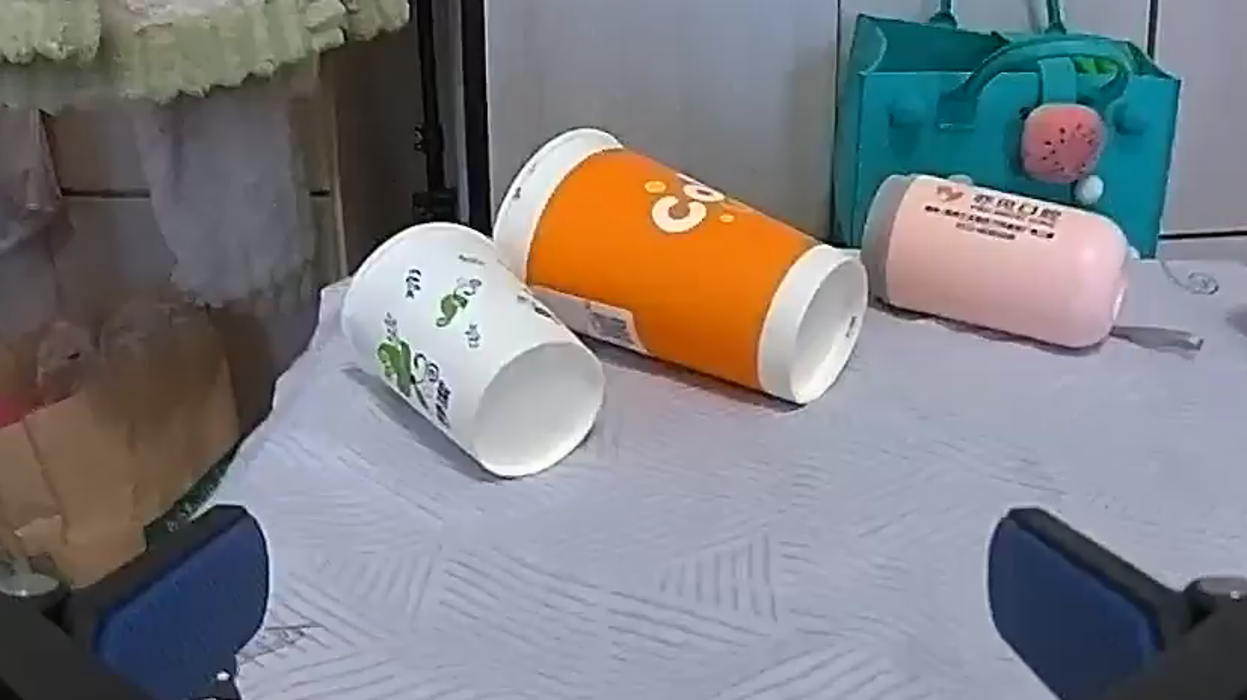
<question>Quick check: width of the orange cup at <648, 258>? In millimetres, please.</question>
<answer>approx. 70 millimetres</answer>
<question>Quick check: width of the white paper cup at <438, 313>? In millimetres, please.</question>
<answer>approx. 57 millimetres</answer>
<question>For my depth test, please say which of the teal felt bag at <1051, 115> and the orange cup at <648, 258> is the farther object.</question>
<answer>the teal felt bag</answer>
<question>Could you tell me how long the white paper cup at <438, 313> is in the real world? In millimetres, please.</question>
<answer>approx. 102 millimetres</answer>
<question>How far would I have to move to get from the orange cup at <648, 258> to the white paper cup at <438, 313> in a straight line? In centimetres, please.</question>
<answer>approx. 9.3 centimetres</answer>
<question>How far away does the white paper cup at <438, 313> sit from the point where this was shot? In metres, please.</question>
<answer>approx. 0.383 metres</answer>
